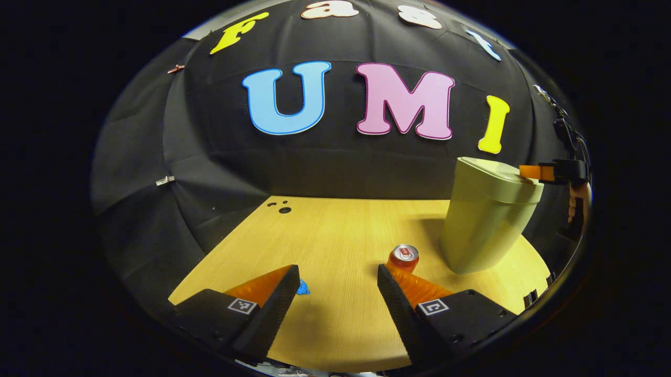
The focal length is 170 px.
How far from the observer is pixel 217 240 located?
663 millimetres

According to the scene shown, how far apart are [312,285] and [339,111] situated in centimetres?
59.3

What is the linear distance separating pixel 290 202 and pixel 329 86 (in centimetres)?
56.6

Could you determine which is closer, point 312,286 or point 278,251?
point 312,286

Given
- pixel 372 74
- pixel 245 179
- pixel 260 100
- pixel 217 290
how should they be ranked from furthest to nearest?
pixel 245 179 → pixel 260 100 → pixel 372 74 → pixel 217 290

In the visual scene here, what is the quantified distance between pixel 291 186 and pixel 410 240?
1.769ft

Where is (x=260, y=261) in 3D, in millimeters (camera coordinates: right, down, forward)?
(-205, 209, 395)

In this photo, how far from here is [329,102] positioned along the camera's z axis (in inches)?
19.53

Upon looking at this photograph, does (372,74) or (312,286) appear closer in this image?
(312,286)

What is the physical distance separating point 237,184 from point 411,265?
2.539 ft

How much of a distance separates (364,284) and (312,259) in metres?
0.16

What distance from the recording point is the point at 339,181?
68.0cm

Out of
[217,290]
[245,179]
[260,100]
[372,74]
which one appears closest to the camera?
[217,290]

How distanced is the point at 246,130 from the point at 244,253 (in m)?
0.51

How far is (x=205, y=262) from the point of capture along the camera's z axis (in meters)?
0.35

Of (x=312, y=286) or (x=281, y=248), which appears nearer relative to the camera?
(x=312, y=286)

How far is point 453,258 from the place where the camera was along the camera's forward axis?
0.32 meters

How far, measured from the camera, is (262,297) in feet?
0.28

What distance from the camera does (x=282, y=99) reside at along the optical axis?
1.602 feet

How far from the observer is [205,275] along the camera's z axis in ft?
0.99

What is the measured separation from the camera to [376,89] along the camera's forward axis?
443mm

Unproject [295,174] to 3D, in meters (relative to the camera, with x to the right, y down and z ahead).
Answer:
(-0.163, -0.091, 0.677)

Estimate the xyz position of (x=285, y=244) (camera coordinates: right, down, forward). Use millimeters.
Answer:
(-149, 172, 470)
